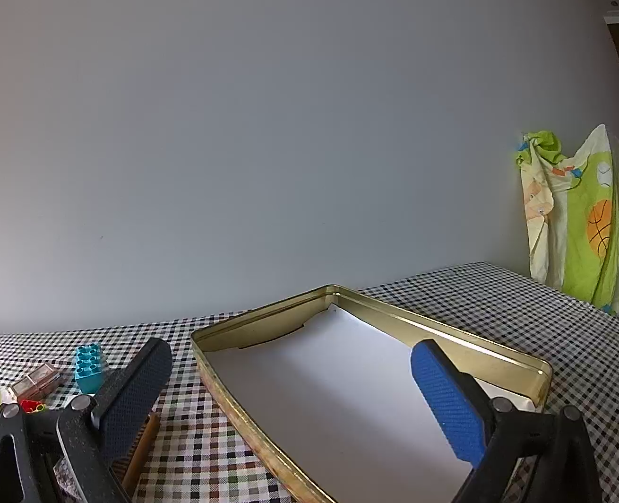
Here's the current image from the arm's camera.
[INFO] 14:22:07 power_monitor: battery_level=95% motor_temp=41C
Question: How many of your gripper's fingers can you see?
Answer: I can see two of my gripper's fingers.

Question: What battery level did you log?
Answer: The battery level I logged was 95%.

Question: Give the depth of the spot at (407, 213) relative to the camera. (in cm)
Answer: About 49.8 centimetres

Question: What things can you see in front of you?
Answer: I can see a gold-rimmed tray, a teal block, a small clear pinkish box, a checked tablecloth and a green and cream printed cloth.

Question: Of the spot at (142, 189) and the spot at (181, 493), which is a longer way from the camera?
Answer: The spot at (142, 189)

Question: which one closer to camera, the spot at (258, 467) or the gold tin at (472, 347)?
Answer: The spot at (258, 467)

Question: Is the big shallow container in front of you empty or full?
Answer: It looks empty, with just a plain white bottom.

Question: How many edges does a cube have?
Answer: Twelve edges

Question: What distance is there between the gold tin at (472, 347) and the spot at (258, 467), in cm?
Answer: About 21.3 centimetres

